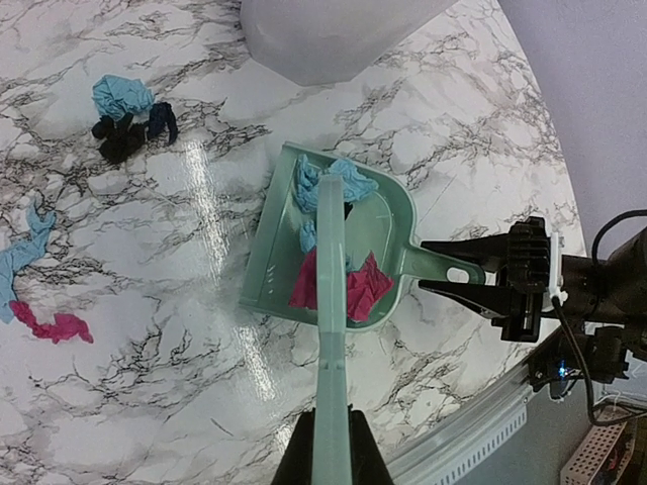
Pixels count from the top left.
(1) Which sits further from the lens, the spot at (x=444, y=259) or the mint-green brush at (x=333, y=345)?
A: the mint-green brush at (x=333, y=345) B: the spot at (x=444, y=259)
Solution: B
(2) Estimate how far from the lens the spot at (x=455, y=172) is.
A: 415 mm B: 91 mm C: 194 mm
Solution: A
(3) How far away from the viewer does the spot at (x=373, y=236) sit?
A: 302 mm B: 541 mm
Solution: A
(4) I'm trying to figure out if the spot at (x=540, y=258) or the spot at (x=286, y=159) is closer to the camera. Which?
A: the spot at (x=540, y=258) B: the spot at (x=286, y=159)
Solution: A
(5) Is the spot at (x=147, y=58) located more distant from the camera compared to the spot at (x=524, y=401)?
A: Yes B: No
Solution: B
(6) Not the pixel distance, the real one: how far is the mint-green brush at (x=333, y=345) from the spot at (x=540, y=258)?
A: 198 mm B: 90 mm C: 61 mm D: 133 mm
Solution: D
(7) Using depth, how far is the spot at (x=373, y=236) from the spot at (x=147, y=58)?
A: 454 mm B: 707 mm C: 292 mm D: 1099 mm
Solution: C
